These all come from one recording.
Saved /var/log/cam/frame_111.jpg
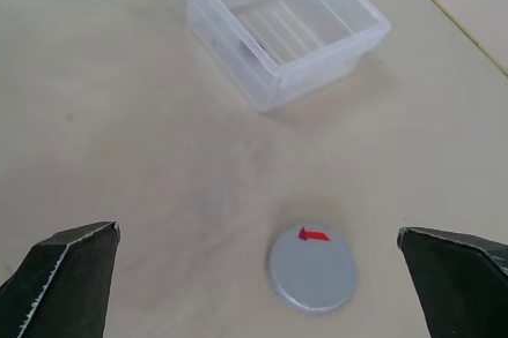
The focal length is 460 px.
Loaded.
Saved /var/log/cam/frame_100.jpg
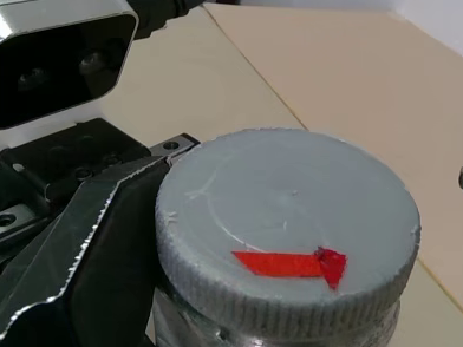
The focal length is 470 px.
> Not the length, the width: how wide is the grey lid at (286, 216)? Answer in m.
0.045m
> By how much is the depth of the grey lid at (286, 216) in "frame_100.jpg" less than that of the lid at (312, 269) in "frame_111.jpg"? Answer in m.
0.171m
